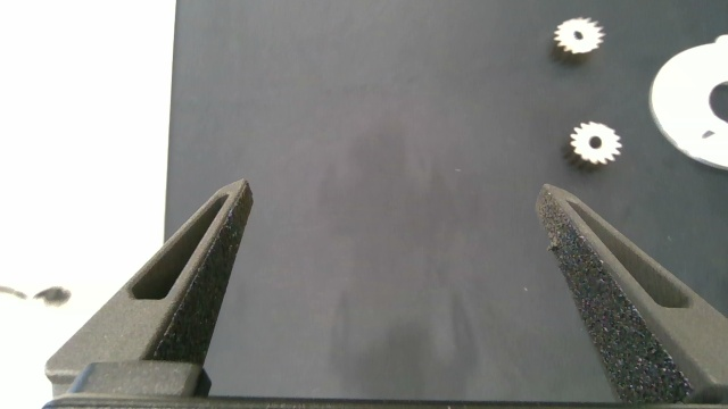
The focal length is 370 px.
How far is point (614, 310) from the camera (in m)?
0.084
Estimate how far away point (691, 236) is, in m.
0.331
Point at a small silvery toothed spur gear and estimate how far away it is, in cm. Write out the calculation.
Location: (580, 34)
Opposite edges: (555, 35), (603, 35)
Size in the image = 603 − 555 = 48 px
Physical size ≈ 4.6 cm
Depth = focal length × physical size ÷ size in the image = 370 × 4.6 ÷ 48 = 35.5 cm
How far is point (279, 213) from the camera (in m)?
0.381
